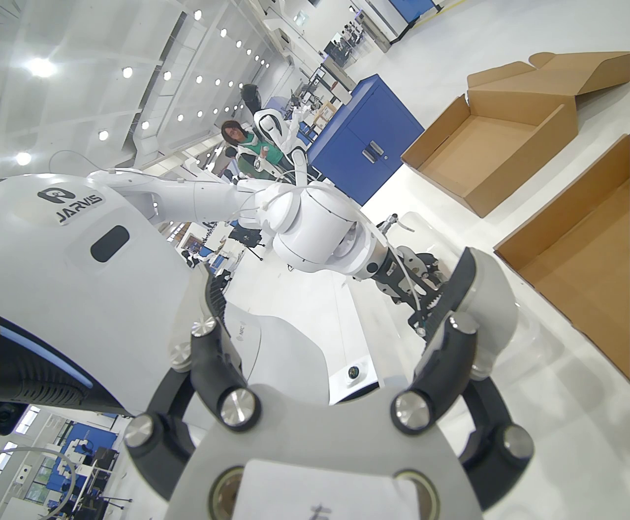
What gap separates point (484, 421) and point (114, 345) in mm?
352

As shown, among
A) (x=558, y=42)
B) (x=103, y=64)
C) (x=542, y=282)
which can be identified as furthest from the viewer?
(x=103, y=64)

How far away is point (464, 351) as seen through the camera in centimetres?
6.9

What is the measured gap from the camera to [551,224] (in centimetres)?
29.8

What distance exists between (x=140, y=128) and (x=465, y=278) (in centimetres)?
656.5

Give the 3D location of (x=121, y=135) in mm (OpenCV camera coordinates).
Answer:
(-3991, -2235, 4400)

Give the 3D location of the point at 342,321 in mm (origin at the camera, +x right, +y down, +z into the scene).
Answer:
(154, 501, 1607)

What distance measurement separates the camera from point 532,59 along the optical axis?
580 millimetres

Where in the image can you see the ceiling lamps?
(41, 66)

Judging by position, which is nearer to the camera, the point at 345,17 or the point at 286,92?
the point at 345,17

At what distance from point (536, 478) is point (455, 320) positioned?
31.4 centimetres

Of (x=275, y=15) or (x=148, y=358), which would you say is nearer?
(x=148, y=358)

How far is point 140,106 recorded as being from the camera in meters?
4.47

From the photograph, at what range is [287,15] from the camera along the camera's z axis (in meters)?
4.98

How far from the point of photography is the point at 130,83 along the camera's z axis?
383.1cm

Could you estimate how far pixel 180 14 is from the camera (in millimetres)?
3806

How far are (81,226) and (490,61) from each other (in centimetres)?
299.8

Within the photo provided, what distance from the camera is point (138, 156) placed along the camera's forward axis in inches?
194.09
